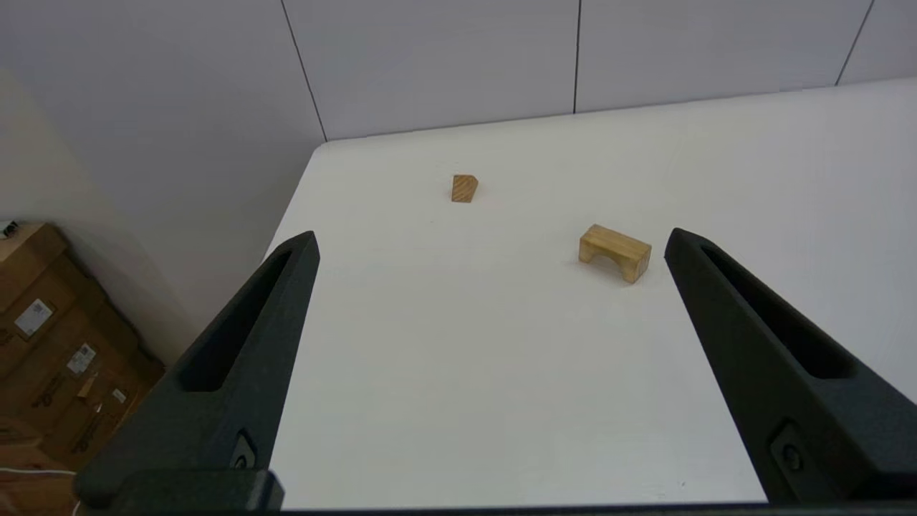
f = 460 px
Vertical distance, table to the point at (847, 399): 252 mm
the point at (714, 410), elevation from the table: 0 mm
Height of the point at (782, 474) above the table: 236 mm
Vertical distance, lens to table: 321 mm
